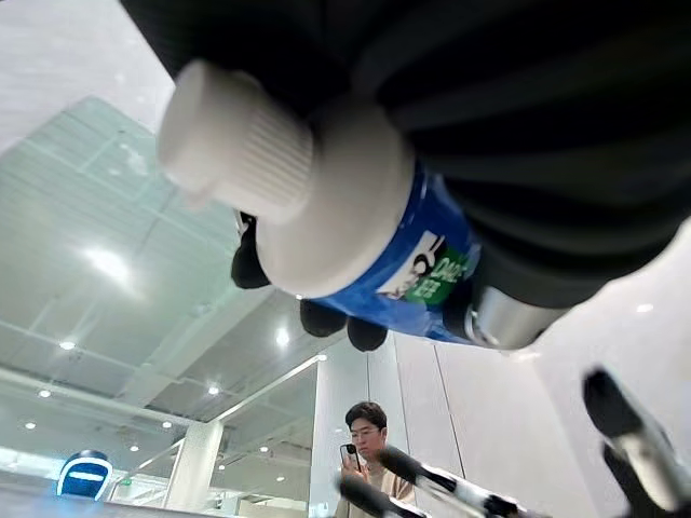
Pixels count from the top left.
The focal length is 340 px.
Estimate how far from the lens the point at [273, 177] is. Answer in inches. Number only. 3.0
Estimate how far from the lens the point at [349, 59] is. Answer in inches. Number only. 2.4
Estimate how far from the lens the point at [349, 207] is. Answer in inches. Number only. 3.3
